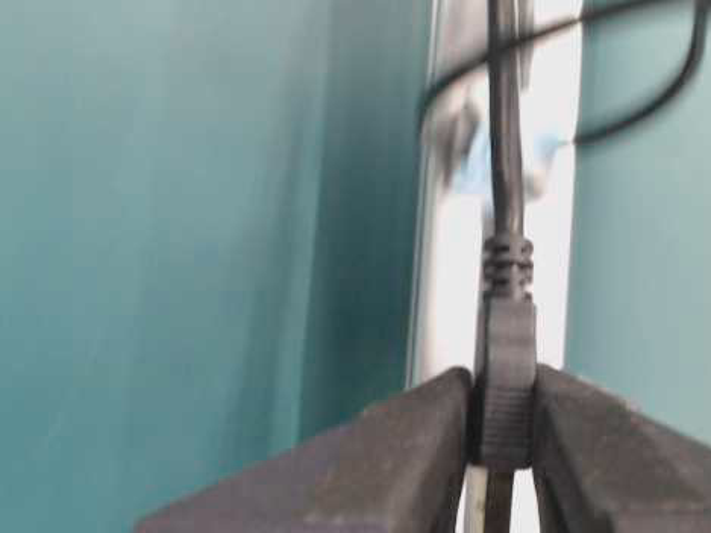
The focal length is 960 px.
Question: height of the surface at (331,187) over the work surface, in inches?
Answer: 0.0in

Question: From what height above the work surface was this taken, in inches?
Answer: 8.4in

